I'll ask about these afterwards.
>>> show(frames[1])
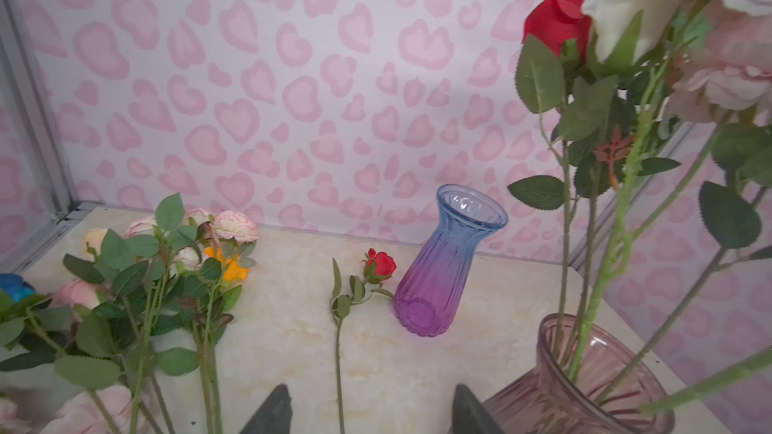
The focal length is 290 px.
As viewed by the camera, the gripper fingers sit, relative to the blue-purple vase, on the left.
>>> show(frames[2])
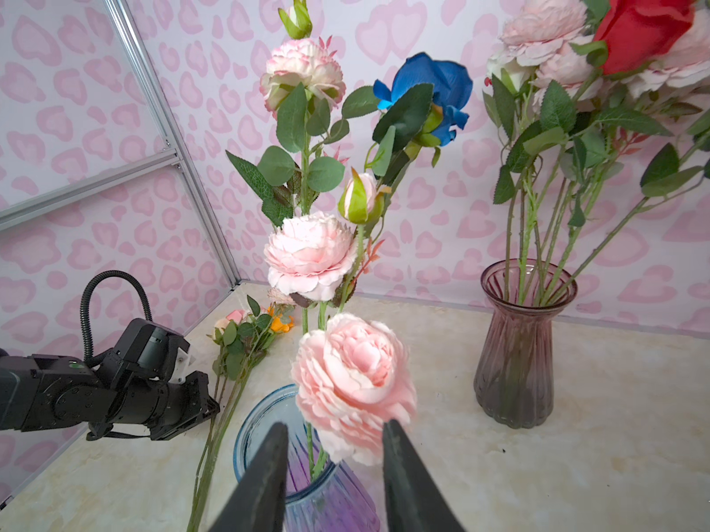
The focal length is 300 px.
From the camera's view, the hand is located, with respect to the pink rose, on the left.
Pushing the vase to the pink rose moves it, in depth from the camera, closer
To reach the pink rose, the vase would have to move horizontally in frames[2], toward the left.
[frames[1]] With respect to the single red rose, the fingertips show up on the left side of the frame.
